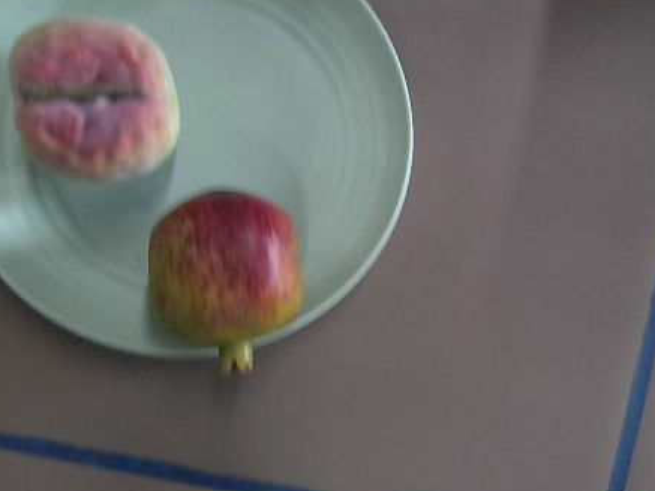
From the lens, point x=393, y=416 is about 38.6 cm away.
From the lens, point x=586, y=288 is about 39.0 cm away.
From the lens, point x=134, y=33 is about 33.6 cm away.
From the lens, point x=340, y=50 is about 36.9 cm away.
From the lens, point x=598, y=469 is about 39.0 cm away.
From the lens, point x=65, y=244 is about 36.7 cm away.
